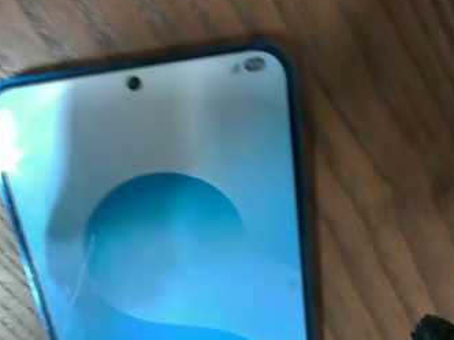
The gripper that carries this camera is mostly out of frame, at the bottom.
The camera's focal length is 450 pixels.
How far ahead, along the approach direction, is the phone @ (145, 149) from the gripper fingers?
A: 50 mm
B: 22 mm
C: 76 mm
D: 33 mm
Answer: D
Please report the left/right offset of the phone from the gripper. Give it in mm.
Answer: 13 mm left
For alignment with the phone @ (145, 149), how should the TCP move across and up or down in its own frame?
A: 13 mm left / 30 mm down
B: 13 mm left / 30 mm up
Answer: B
